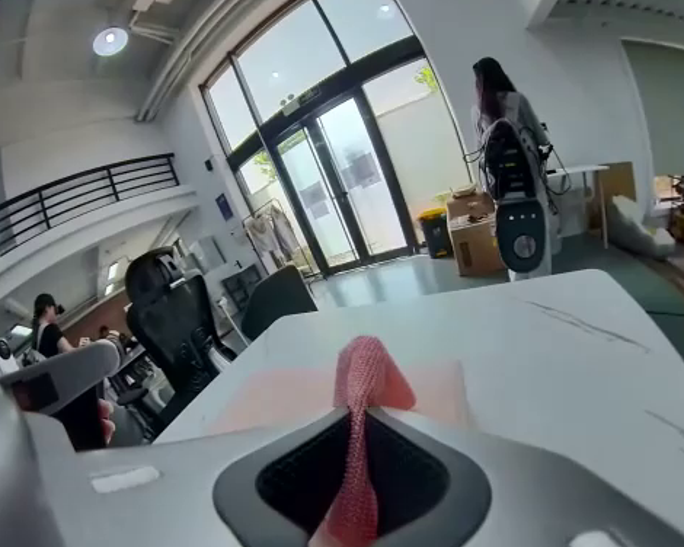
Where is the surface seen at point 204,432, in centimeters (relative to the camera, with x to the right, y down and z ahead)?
(-22.0, 23.8, 26.3)

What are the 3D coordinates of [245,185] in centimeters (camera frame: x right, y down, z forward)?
(-172.2, -158.6, 375.3)

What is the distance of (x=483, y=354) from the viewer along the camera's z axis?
20.3cm

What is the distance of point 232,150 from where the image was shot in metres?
3.604

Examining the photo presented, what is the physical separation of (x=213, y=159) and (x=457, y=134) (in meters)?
3.758

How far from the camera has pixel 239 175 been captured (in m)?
3.708

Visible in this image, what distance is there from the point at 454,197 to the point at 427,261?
33.77 inches

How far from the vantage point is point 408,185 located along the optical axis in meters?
2.692

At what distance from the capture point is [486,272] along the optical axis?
178.3 cm

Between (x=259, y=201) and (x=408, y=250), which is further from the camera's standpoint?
(x=259, y=201)

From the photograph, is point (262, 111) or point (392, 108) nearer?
point (392, 108)

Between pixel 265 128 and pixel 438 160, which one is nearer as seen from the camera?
pixel 438 160

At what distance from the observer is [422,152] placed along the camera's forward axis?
2.453m

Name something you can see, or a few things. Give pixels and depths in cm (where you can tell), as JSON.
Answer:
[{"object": "red cloth", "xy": [363, 370]}, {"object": "flat board", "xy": [280, 397], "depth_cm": 28.2}, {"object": "table", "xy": [568, 342]}]

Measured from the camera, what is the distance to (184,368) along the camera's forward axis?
2.756ft

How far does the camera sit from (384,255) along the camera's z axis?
3.192 meters

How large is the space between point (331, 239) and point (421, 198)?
149.5cm

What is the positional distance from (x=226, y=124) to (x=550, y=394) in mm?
4905
